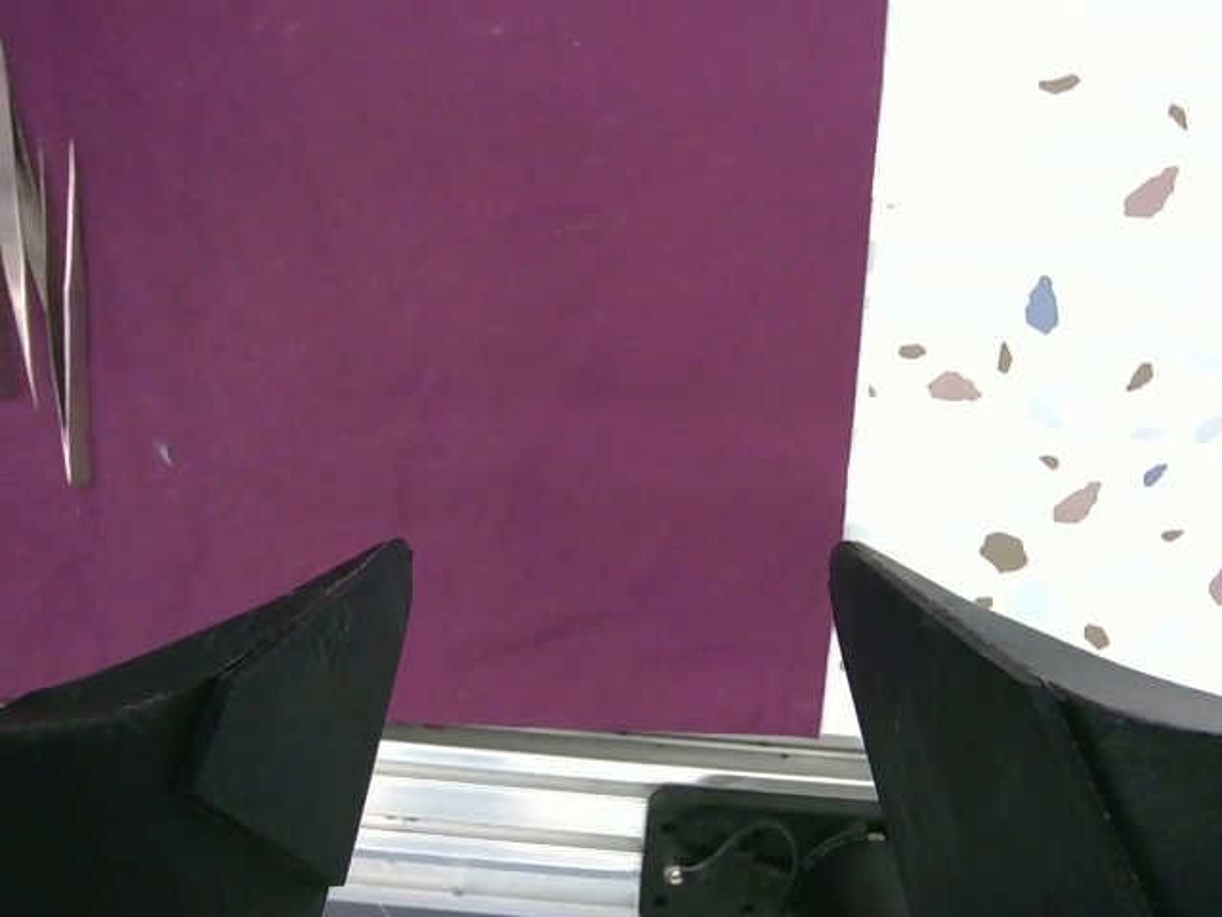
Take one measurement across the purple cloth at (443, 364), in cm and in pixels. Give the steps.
True size ≈ 30.0 cm
Edges: (94, 363), (854, 366)
Size in pixels = √((854 - 94)² + (366 - 363)²) = 760 px
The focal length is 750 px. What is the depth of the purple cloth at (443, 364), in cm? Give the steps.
Distance from the camera = focal length × true size / size in pixels = 750 × 30.0 / 760 = 29.6 cm
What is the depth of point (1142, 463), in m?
0.298
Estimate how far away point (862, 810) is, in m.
0.339
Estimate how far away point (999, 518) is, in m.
0.306
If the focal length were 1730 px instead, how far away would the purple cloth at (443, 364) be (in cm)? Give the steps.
Distance from the camera = focal length × true size / size in pixels = 1730 × 30.0 / 760 = 68.3 cm
